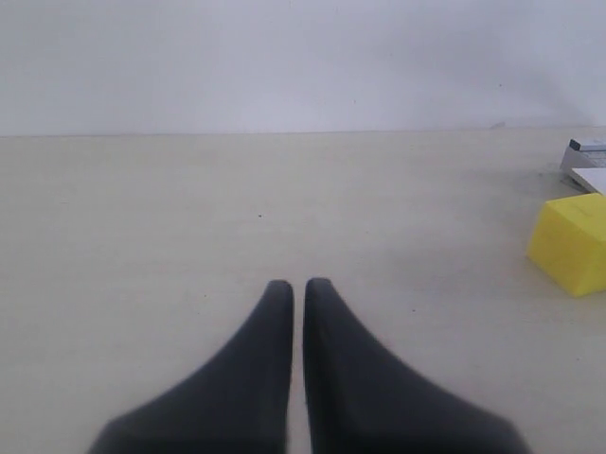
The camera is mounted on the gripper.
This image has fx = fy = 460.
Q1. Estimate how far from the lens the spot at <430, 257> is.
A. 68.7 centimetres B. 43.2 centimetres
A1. B

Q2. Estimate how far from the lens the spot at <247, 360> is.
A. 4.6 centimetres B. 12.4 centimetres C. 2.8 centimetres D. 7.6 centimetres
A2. D

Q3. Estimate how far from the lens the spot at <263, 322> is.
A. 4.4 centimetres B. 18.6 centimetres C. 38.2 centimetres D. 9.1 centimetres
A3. D

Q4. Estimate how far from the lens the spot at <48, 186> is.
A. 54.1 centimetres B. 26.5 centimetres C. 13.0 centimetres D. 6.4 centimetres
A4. A

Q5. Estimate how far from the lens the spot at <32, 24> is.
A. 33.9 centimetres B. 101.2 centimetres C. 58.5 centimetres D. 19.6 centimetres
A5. C

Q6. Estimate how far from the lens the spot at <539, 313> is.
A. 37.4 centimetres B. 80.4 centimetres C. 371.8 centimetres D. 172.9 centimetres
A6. A

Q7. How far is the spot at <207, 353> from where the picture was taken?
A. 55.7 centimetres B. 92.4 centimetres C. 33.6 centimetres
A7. C

